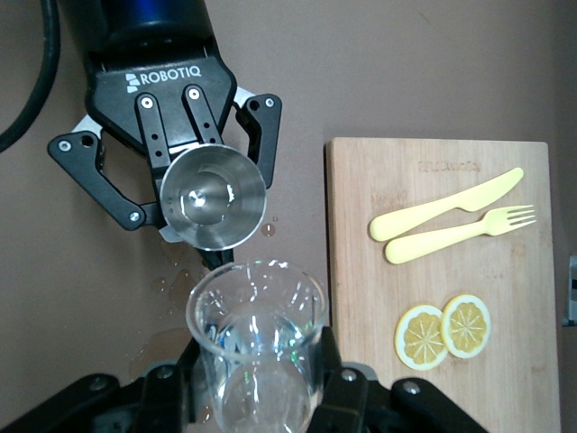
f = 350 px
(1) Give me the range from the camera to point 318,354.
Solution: 13.6cm
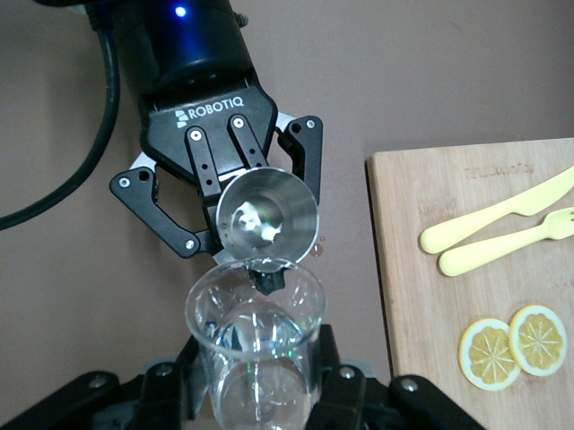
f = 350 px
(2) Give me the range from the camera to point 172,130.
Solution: 16.9cm
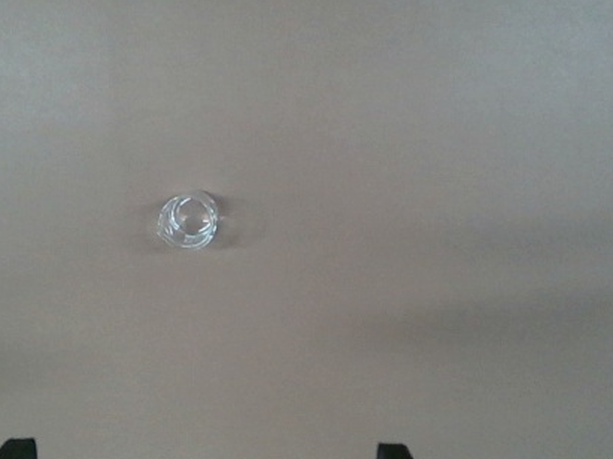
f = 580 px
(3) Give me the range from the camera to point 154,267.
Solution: 54.2cm
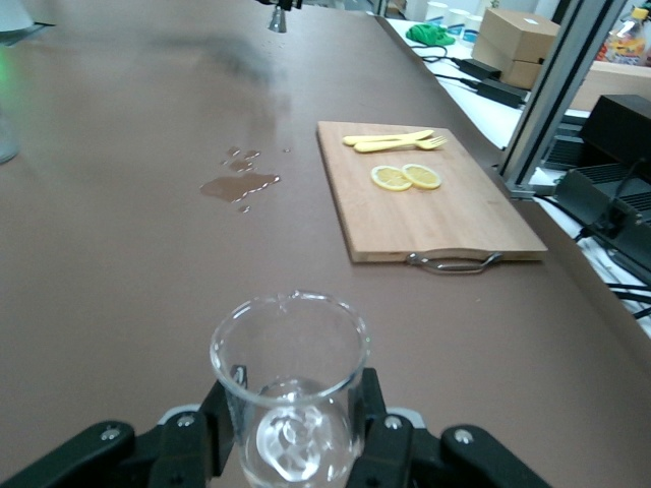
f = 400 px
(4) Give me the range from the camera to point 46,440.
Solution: 26.2cm
